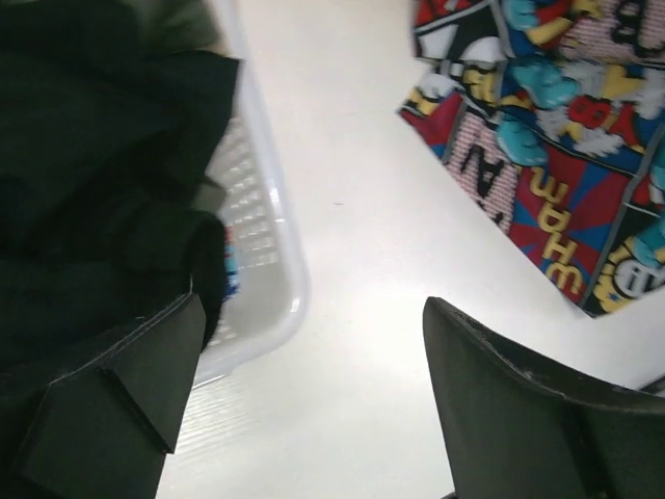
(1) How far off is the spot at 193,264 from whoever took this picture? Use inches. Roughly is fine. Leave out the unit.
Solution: 11
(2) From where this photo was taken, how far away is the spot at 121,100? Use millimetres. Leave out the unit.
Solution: 209
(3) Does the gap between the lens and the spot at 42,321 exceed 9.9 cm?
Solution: yes
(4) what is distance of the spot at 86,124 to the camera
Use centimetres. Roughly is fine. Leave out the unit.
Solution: 19
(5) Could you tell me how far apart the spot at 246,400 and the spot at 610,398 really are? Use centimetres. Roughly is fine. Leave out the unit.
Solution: 34
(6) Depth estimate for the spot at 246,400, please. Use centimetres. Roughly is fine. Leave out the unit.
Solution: 37
